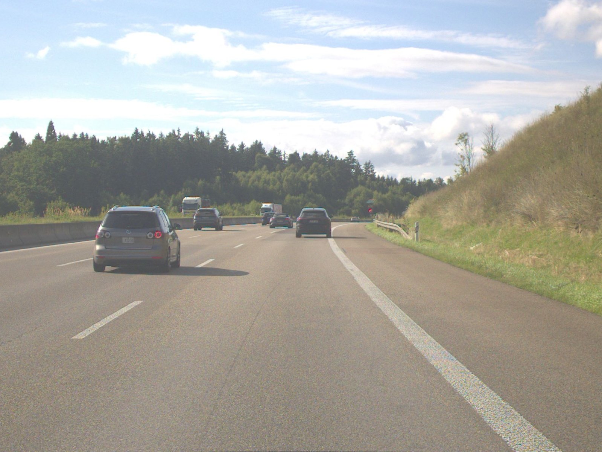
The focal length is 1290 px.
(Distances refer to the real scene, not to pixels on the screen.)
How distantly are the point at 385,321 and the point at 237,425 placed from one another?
8586 millimetres

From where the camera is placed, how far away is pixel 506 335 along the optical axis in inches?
613

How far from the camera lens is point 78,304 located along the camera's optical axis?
19708 mm

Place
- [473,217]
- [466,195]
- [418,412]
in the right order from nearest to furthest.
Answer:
[418,412], [473,217], [466,195]

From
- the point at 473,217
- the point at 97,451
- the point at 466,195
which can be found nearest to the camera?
the point at 97,451

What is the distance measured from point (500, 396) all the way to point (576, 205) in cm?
2771

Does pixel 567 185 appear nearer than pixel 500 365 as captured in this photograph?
No

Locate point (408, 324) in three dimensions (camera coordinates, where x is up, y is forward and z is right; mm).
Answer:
(-1281, 16851, 1399)

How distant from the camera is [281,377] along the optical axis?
11.5m

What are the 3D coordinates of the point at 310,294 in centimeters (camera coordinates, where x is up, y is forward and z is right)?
(-119, 2250, 17)

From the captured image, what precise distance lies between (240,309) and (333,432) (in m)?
10.6

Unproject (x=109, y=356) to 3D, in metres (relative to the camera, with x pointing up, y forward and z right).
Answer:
(-1.30, 12.95, -1.93)

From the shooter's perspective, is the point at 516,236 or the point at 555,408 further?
the point at 516,236

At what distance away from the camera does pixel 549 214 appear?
44.1m

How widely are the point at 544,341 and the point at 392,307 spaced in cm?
496

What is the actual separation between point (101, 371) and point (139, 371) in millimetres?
352

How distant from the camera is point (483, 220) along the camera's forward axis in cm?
6317

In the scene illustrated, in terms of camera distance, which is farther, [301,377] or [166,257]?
[166,257]

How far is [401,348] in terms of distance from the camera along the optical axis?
46.4 feet

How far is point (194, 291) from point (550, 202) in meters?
23.6

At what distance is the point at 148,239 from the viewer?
2808cm

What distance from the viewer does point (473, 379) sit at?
1151 cm

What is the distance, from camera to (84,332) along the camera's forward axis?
1560cm
